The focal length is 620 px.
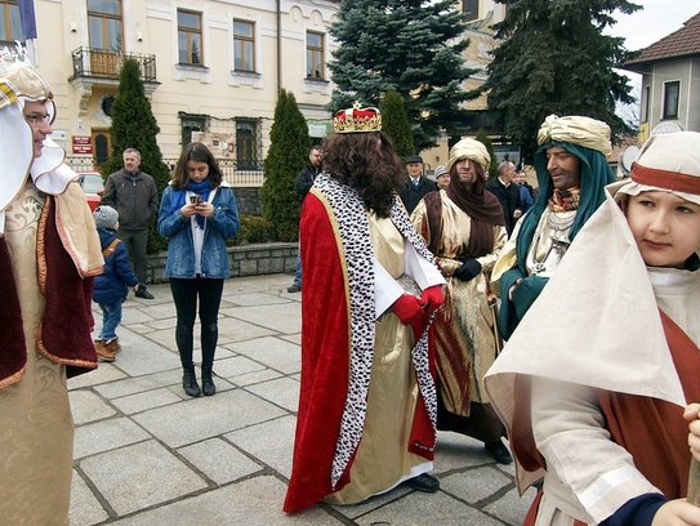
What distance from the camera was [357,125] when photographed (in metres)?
2.92

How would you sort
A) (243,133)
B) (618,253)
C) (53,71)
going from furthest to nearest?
(243,133) → (53,71) → (618,253)

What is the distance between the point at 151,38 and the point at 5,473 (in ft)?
70.1

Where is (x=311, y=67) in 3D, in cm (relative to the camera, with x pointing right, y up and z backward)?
(-153, 767, -2463)

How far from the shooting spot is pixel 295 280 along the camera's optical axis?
8.75 meters

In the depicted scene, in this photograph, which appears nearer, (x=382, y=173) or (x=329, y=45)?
(x=382, y=173)

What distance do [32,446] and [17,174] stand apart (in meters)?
0.92

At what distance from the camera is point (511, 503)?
2.89m

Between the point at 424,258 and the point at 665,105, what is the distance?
2758 centimetres

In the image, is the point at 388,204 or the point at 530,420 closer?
the point at 530,420

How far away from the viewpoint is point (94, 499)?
9.52ft

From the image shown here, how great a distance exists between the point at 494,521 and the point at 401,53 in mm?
14501

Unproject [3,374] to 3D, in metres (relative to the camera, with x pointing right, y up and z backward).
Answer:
(-1.11, -0.36, -1.94)

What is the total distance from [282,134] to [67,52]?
1227 centimetres

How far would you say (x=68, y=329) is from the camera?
7.15ft

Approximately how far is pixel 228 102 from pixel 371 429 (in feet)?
70.0

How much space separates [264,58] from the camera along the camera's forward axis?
23415mm

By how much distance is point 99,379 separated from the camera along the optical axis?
4.78m

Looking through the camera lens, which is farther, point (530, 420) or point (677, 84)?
point (677, 84)

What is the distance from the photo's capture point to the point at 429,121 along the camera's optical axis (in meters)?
16.6

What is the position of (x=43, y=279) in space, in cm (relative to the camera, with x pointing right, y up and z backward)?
(-105, -6, -210)

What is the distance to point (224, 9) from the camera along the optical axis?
73.9ft

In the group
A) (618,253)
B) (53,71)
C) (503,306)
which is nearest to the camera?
(618,253)
